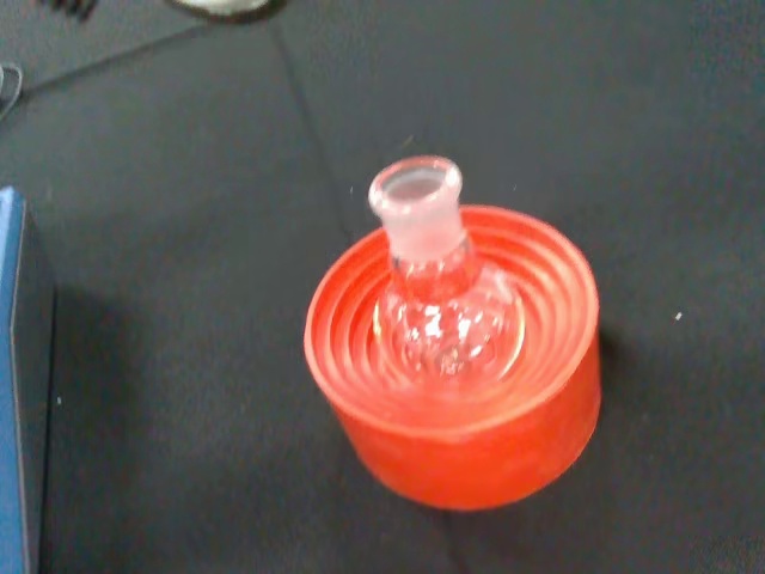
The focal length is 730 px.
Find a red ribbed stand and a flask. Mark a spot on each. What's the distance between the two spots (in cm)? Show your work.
Red ribbed stand: at (459, 417), depth ≈ 21.5 cm
Flask: at (442, 300), depth ≈ 22.8 cm
Offset in the image plane ≈ 3.5 cm
Depth offset = 22.8 - 21.5 = 1.3 cm
Total distance = √(offset in the image plane² + depth offset²) = √(3.5² + 1.3²) = 3.7 cm
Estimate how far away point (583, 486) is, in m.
0.238
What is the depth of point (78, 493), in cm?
28.3
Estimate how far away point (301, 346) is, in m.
0.306
